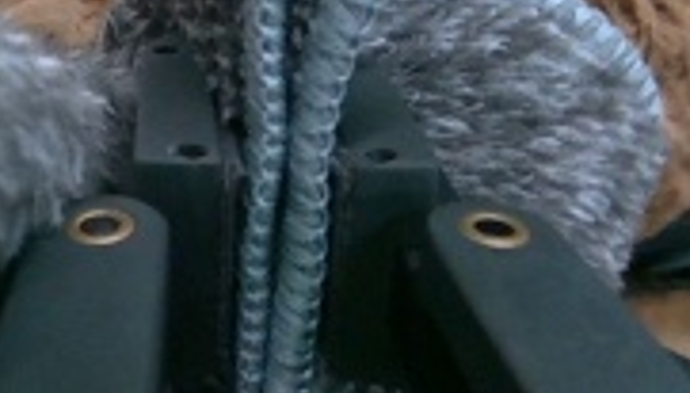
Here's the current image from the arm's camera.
Prompt: what is distance between the point at [268, 9] and the point at [558, 345]
[A] 6.9 cm [B] 4.5 cm
Response: B

Prompt: Tell me how far into the scene the point at [558, 345] sits, measured from the camera.
[A] 6.7 cm [B] 31.6 cm [C] 14.5 cm
Response: A

Prompt: What's the distance from my viewpoint to the point at [367, 326]?
[A] 9.2 cm [B] 16.3 cm
Response: A

Prompt: From the point at [139, 238], how far is the point at [604, 288]?
[A] 8.0 cm [B] 4.0 cm [C] 16.1 cm [D] 32.2 cm
Response: B

Prompt: Can you measure the point at [367, 326] to the point at [303, 89]?
[A] 0.6 cm [B] 1.6 cm [C] 2.6 cm [D] 1.0 cm
Response: C

Prompt: What is the distance between the camera and the point at [303, 89]?
[A] 4.4 cm [B] 9.1 cm
Response: B

Prompt: Let me know the depth of the point at [139, 238].
[A] 4.0 cm [B] 7.4 cm
Response: B

